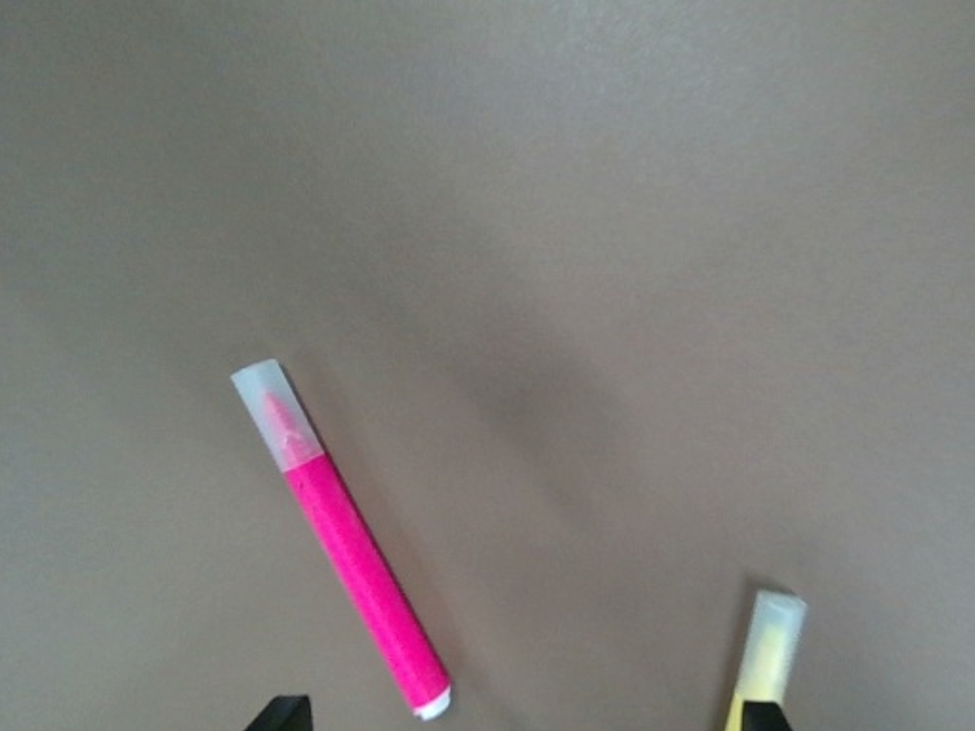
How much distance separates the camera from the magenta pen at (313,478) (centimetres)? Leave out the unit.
24.0
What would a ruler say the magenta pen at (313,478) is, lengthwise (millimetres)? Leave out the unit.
132
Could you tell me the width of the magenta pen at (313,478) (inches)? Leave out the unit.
0.6
